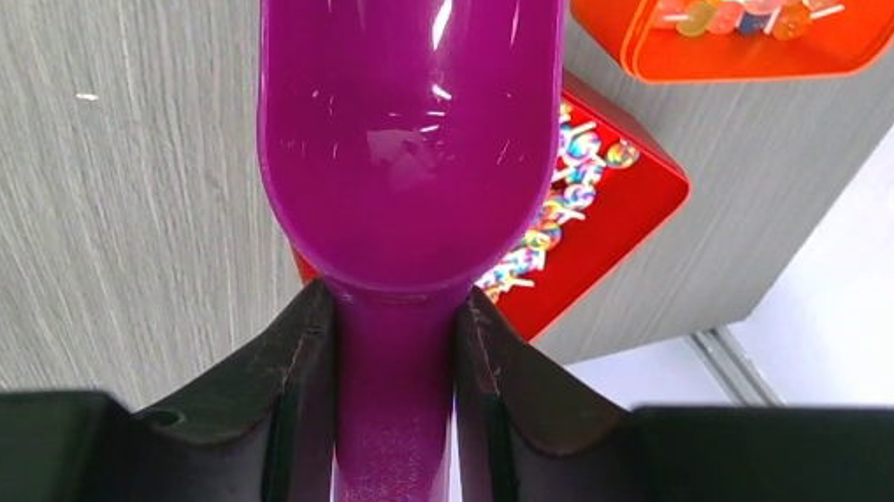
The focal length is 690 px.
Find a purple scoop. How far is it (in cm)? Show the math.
Position in the image: (411, 67)
Opposite edges: (274, 205), (536, 210)
Size in pixels = sqrt((536 - 274)^2 + (210 - 205)^2) = 262 px
Physical size ≈ 4.8 cm
Distance from the camera = focal length * physical size / size in pixels = 690 * 4.8 / 262 = 12.6 cm
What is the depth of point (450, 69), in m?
0.12
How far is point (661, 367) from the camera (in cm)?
75.1
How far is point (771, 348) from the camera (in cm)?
72.6
